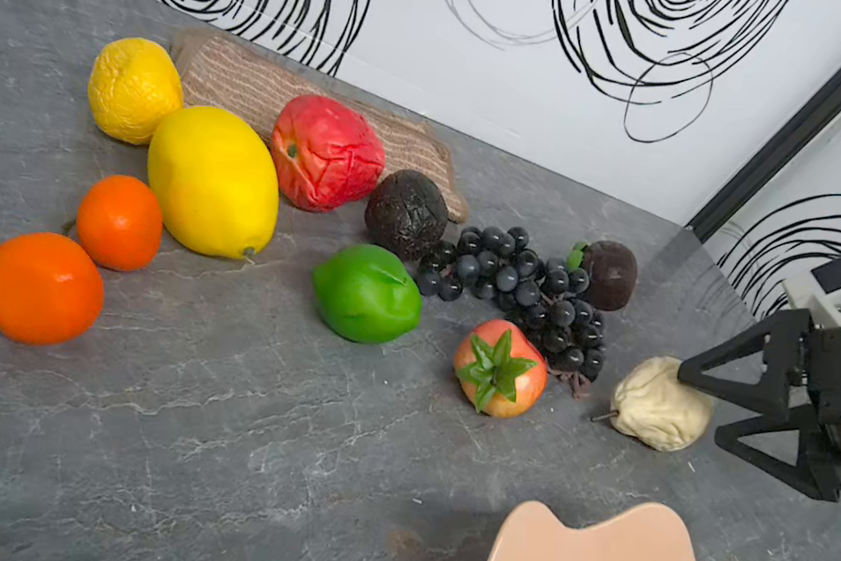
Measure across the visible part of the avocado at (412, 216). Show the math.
Actual size ≈ 5.6 cm
Edges: (372, 191), (442, 235)
Size in pixels = sqrt((442 - 372)^2 + (235 - 191)^2) = 83 px
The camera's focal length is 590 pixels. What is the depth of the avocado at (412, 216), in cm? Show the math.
Distance from the camera = focal length * actual size / size in pixels = 590 * 5.6 / 83 = 39.8 cm
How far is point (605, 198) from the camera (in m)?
0.772
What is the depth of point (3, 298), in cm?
23.7
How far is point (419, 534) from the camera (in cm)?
30.2
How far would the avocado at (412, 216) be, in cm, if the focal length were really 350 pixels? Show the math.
Distance from the camera = focal length * actual size / size in pixels = 350 * 5.6 / 83 = 23.6 cm
